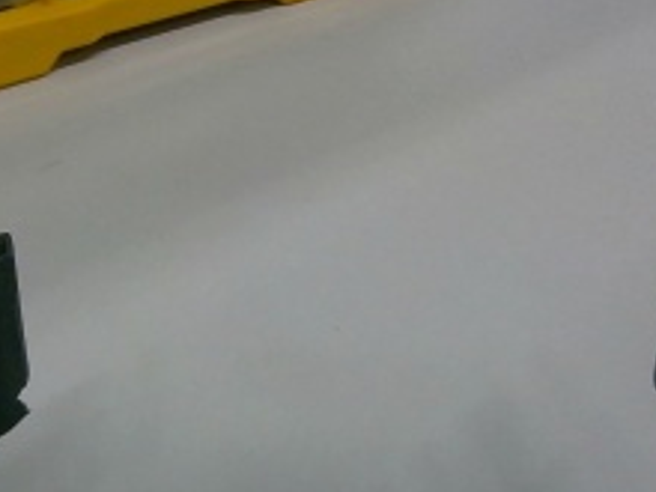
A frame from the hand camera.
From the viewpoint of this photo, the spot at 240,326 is 17.3 centimeters away.
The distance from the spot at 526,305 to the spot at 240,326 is 8.4 centimeters.
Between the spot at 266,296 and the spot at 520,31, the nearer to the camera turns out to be the spot at 266,296.
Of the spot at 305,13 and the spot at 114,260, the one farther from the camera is the spot at 305,13.
